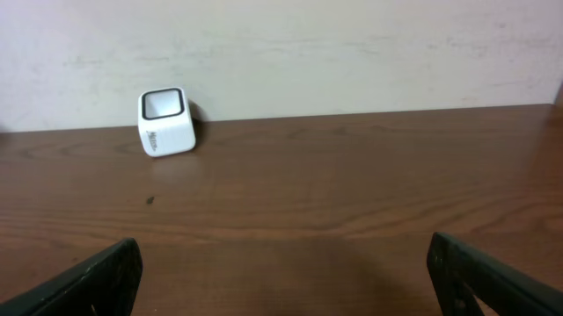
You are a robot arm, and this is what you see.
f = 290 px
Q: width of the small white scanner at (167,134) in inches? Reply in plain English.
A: For the small white scanner at (167,134), the width is 3.3 inches.
